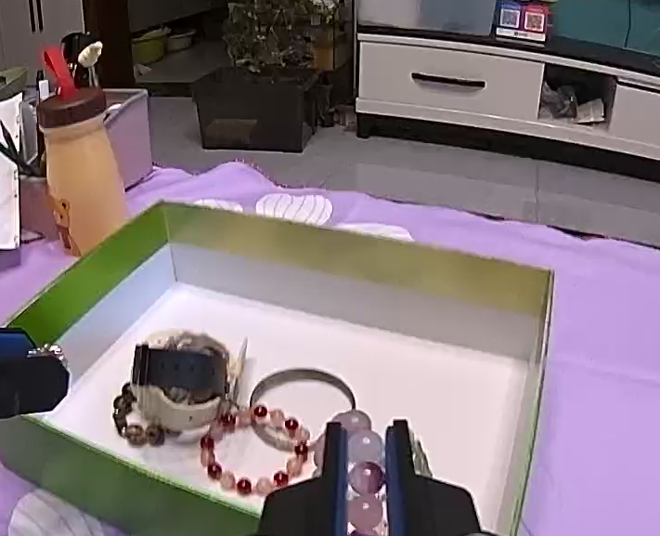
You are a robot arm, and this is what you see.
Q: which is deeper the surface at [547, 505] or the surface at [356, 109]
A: The surface at [356, 109]
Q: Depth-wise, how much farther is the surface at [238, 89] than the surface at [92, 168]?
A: 1.4 m
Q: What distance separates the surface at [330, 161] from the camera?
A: 1.8 m
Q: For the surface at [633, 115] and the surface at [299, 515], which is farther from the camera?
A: The surface at [633, 115]
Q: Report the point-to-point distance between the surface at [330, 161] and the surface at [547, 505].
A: 1.6 m
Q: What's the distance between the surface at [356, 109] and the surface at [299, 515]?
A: 1.9 m
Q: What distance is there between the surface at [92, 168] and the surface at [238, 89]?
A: 1.5 m
